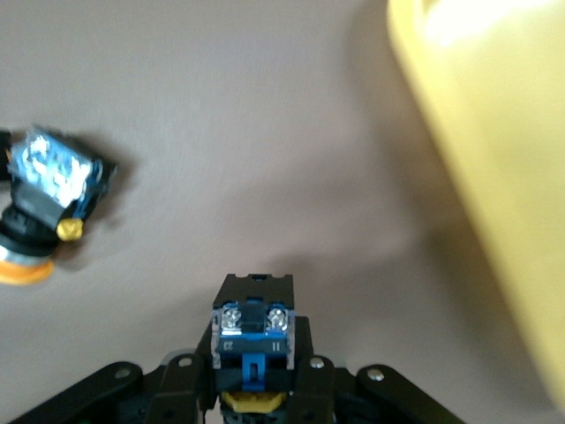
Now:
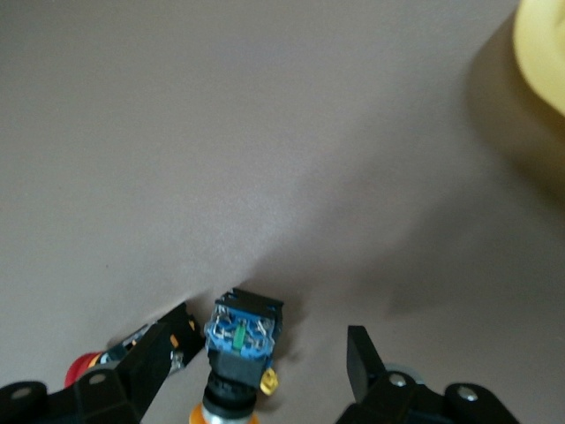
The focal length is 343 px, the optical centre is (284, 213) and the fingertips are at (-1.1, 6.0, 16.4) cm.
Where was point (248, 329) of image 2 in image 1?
[61, 166]
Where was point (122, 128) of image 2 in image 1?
out of view
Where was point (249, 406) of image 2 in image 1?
[43, 248]
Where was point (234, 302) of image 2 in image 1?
[58, 137]
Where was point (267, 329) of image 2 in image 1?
[84, 173]
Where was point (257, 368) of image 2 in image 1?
[59, 209]
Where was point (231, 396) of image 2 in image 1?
[22, 228]
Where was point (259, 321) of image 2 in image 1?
[77, 161]
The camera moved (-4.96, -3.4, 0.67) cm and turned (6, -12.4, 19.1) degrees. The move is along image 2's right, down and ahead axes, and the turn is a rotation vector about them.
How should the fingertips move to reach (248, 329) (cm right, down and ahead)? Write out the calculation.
Same point in image 1: (61, 166)
Lens distortion: small
Without the rotation = (61, 166) rotated by (-6, 12.4, -19.1) degrees = (157, 261)
Parallax in x = 157 − 248 = -91 px
Pixels from centre = 157 − 284 = -127 px
Depth = (focal length × move right − pixels from centre × move ahead) / parallax = (343 × (-4.96) − (-127) × 0.67) / (-91) = (-1701.28 − (-85.09)) / (-91) = -1616.19 / (-91) = 17.8 cm
Right of the camera = (x − centre x) × depth / focal length = (248 − 284) × 17.8 / 343 = -1.9 cm
Down from the camera = (y − centre y) × depth / focal length = (329 − 213) × 17.8 / 343 = 6.0 cm
Offset = (right, down, depth) − fingertips = (-1.9, 6.0, 17.8) − (-1.1, 6.0, 16.4) = (-0.8, 0.0, 1.4) cm
If I closed now, would that point be between the fingertips? maybe
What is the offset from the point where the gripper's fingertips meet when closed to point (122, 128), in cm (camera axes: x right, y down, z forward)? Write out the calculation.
Same point in image 1: out of view, so can't triangulate
Depth ≈ 21.0 cm
Right of the camera = (x − centre x) × depth / focal length = (122 − 284) × 21.0 / 343 = -9.9 cm
Down from the camera = (y − centre y) × depth / focal length = (128 − 213) × 21.0 / 343 = -5.2 cm
Offset = (right, down, depth) − fingertips = (-9.9, -5.2, 21.0) − (-1.1, 6.0, 16.4) = (-8.8, -11.2, 4.6) cm
If I closed now, would that point be between the fingertips? no
